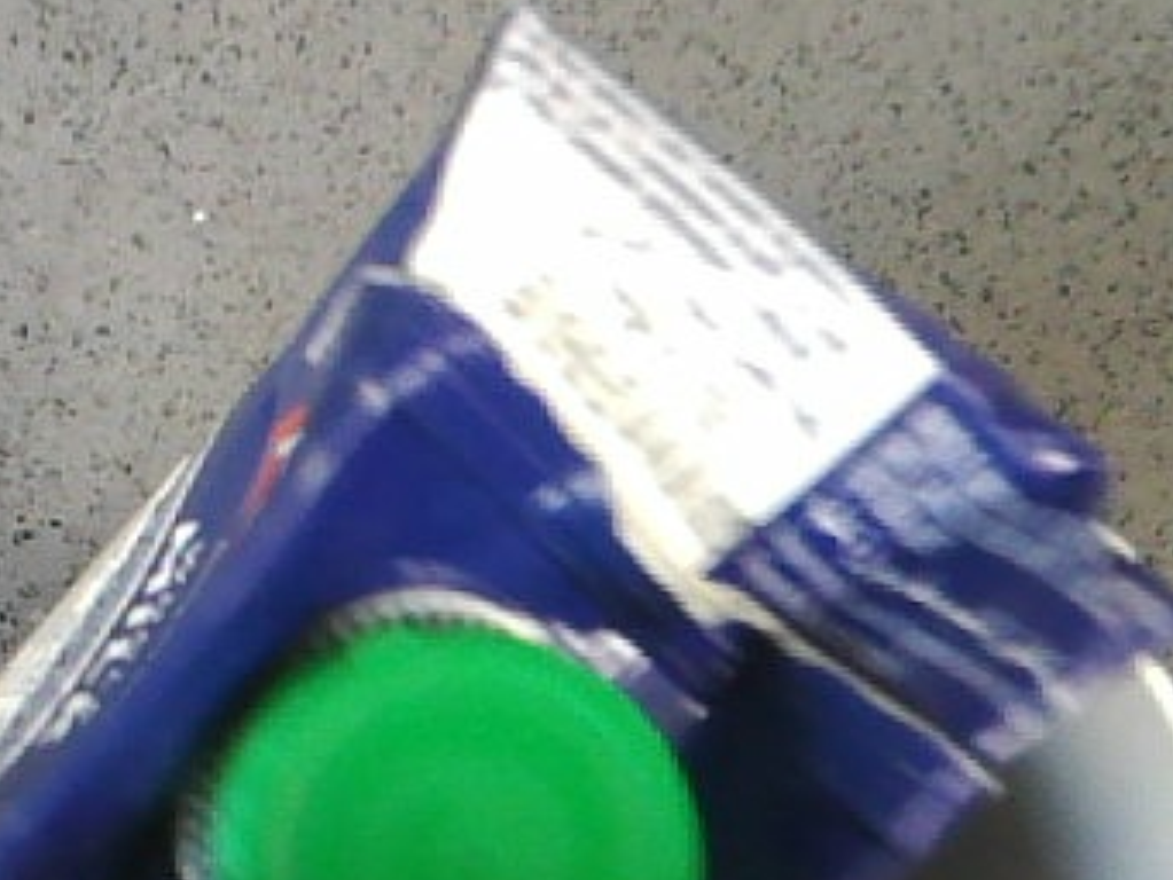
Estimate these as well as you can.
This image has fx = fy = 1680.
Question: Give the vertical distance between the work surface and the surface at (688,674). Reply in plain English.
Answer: Its height is 20.0 centimetres.

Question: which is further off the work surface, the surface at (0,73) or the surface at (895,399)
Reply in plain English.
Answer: The surface at (895,399) is higher.

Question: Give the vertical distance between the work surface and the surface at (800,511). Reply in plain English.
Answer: Its height is 20.9 centimetres.

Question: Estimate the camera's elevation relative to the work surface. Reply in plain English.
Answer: It's 30.6 centimetres up.

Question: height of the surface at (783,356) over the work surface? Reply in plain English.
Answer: Its height is 21.1 centimetres.

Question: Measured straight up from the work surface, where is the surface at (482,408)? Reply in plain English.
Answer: It's 20.4 centimetres up.

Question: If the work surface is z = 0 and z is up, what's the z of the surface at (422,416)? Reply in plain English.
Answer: Its height is 20.4 centimetres.

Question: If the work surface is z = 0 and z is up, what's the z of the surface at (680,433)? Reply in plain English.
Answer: It's 20.6 centimetres up.

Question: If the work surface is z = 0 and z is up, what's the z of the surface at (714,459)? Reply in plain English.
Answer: It's 20.7 centimetres up.

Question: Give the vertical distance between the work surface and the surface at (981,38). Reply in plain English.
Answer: It's 0.0 centimetres up.

